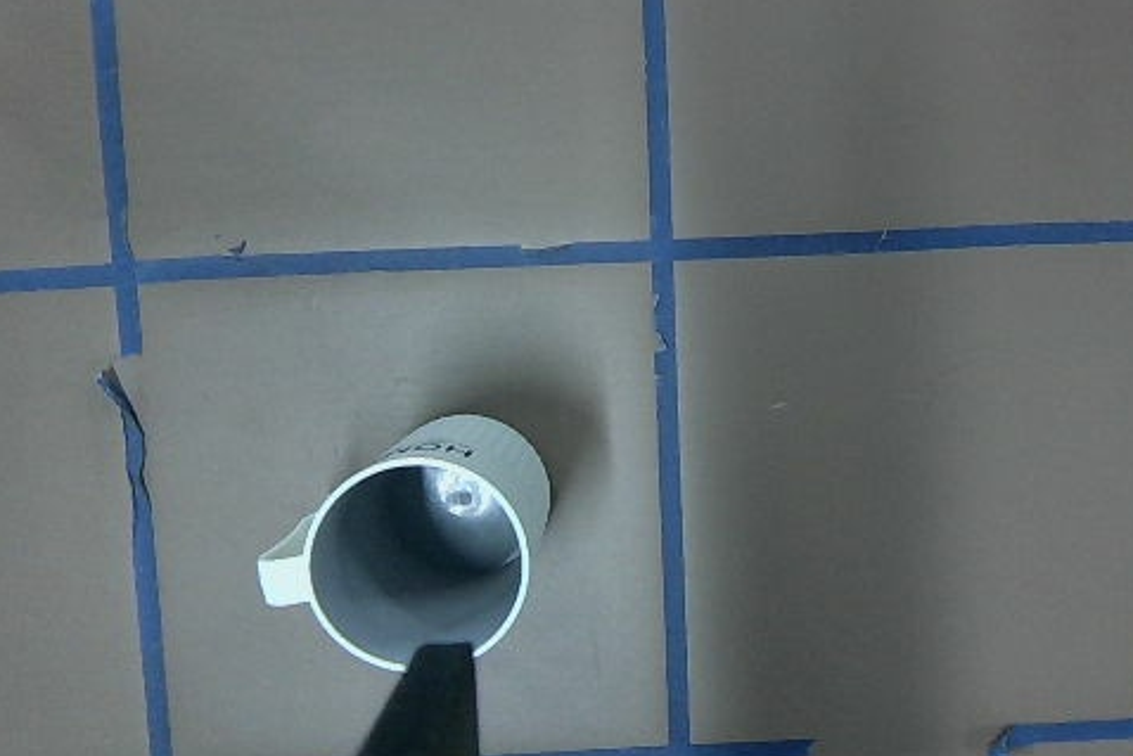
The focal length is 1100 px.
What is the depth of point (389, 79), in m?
0.487
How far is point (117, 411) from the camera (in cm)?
49.4
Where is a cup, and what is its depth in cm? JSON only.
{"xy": [413, 555], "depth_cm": 50.0}
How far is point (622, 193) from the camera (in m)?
0.495
